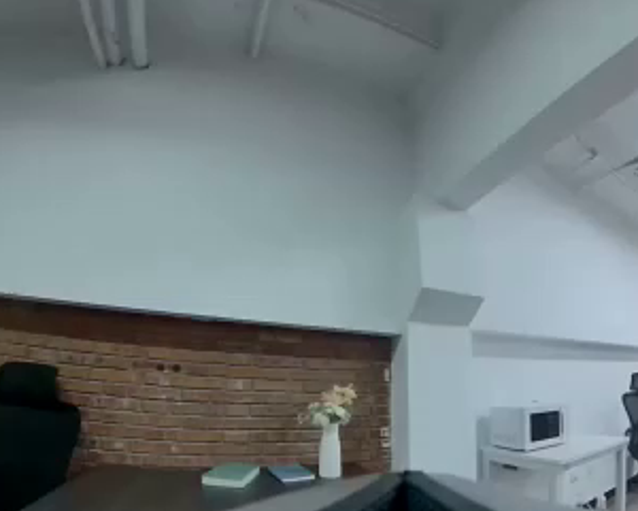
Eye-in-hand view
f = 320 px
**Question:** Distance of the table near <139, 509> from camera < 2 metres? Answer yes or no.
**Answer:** yes

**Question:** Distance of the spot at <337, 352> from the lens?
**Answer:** 1.58 metres

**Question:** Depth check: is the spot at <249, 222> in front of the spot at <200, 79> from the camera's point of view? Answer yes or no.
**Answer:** yes

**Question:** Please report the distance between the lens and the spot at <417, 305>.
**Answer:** 1.50 metres

